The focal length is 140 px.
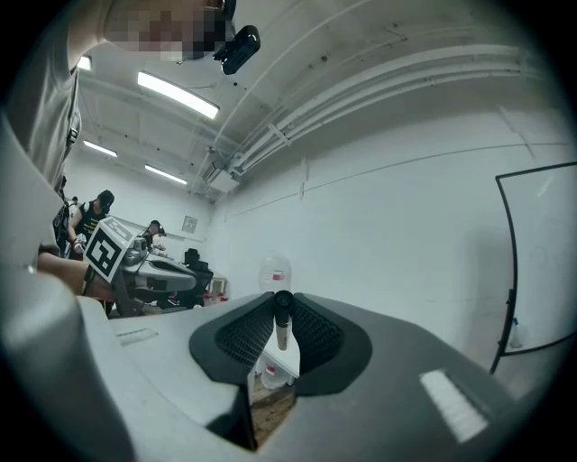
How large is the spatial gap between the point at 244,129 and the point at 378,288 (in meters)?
3.076

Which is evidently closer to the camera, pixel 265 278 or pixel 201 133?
pixel 265 278

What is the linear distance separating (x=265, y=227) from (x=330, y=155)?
50.93 inches

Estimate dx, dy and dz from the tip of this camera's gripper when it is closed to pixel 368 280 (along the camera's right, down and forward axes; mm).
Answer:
(598, 325, 786)

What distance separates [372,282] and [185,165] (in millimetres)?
4566

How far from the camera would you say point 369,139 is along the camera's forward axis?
114.2cm

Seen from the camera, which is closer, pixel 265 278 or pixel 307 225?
pixel 265 278

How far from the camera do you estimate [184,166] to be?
3.035 m

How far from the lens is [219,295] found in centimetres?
202.4

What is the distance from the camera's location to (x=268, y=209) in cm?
204.8

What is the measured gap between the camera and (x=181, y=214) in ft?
12.711

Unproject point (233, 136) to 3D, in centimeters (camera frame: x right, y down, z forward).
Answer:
(-113.0, -188.8, 236.4)

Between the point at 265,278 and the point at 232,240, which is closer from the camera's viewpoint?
the point at 265,278

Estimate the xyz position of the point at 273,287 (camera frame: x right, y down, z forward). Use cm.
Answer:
(-14.9, 58.8, 131.0)

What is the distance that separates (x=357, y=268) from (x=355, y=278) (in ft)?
0.257

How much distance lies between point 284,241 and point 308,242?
1.167 ft

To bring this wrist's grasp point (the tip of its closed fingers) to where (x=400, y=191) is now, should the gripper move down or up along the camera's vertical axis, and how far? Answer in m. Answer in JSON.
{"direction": "up", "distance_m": 0.341}

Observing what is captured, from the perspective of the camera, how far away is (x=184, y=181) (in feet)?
9.314

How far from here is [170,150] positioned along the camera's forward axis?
242.3 cm

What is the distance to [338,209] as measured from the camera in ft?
4.020

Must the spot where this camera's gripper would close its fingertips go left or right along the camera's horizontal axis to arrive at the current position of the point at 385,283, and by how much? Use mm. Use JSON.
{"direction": "right", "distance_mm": 683}

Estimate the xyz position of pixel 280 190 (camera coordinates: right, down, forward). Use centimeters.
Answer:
(-11.1, -56.0, 195.0)

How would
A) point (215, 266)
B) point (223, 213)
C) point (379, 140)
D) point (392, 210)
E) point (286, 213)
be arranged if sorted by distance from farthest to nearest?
point (223, 213) → point (215, 266) → point (286, 213) → point (379, 140) → point (392, 210)

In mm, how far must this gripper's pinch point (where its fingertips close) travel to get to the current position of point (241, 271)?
2282

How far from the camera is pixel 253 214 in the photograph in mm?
2328

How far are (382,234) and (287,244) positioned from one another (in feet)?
3.281

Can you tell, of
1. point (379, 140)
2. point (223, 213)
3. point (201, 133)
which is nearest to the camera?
point (379, 140)
